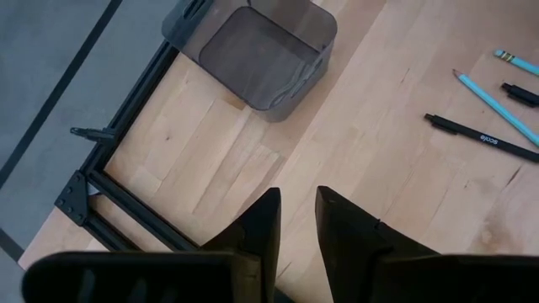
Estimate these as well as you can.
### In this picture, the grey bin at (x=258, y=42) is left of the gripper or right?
Left

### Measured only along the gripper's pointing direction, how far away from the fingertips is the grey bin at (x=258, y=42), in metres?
~0.339 metres

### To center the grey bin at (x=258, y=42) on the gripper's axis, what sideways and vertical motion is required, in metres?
Left by 0.030 metres and up by 0.073 metres

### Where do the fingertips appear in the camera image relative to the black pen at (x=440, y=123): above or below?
Below

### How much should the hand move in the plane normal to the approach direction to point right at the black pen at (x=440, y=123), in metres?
Right by 0.196 metres and down by 0.022 metres

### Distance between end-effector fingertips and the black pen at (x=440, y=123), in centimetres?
~30.1 centimetres

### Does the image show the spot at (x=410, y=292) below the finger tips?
Yes

